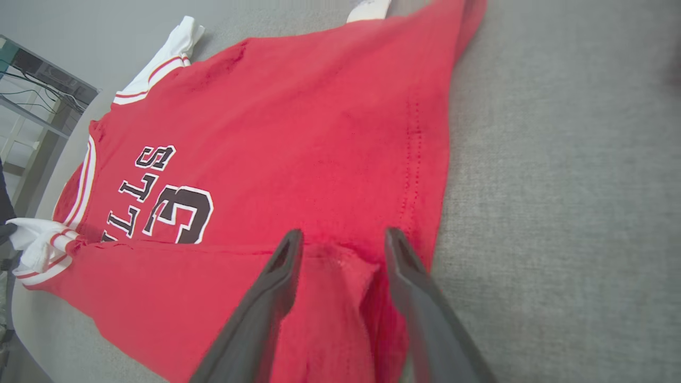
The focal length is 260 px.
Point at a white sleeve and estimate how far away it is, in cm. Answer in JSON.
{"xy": [173, 55], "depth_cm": 25.8}
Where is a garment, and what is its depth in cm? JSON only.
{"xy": [282, 137], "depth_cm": 15.8}
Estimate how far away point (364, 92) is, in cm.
13.4
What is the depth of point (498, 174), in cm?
10.2
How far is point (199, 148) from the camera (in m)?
0.195
